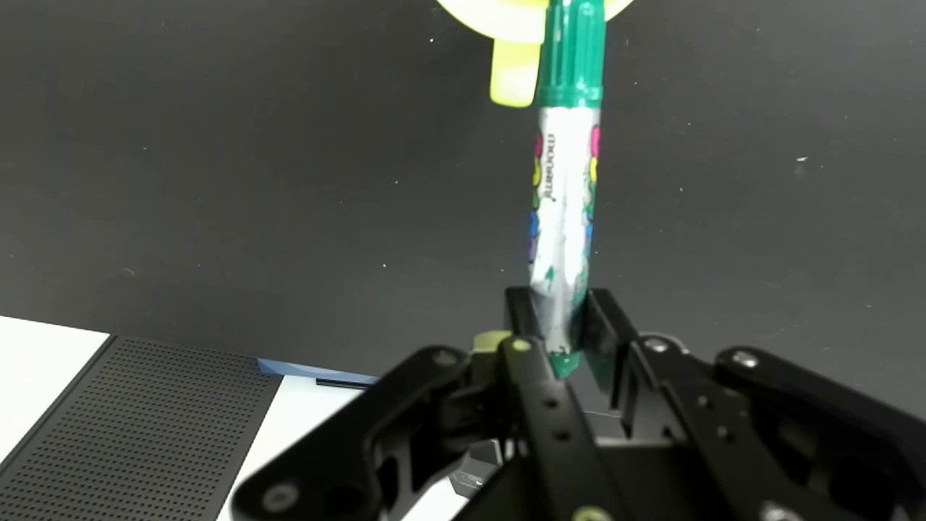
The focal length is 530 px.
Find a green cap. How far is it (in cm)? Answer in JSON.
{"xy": [570, 87], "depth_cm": 14.7}
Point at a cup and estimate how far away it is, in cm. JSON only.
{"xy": [516, 69], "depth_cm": 20.5}
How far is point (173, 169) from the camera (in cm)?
34.5
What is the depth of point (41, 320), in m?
0.457
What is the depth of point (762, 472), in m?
0.078
